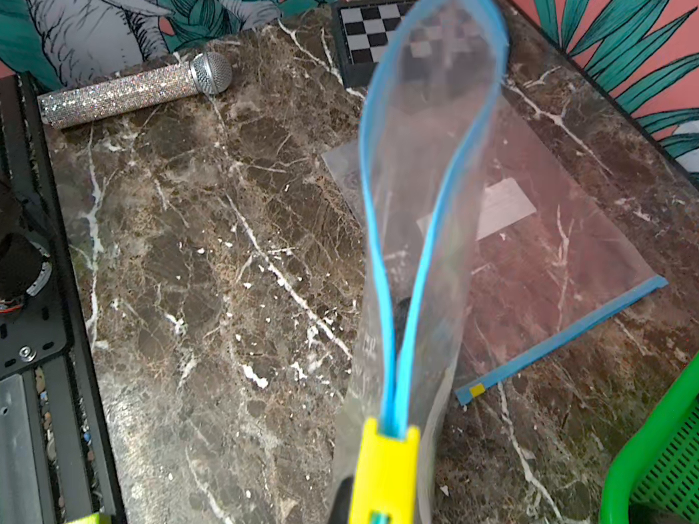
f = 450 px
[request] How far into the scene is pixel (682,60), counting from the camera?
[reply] Approximately 52.7 centimetres.
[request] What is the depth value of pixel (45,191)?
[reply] Approximately 54.6 centimetres.
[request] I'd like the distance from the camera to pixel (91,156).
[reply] Approximately 56.8 centimetres.
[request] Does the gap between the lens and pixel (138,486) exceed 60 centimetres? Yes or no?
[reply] No.
